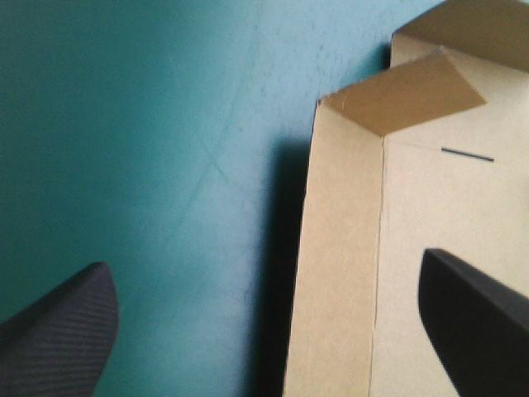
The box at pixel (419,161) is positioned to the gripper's right.
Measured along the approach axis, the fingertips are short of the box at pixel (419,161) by 251 mm.
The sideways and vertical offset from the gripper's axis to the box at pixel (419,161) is 144 mm to the right and 46 mm down.
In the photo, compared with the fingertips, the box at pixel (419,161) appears higher.
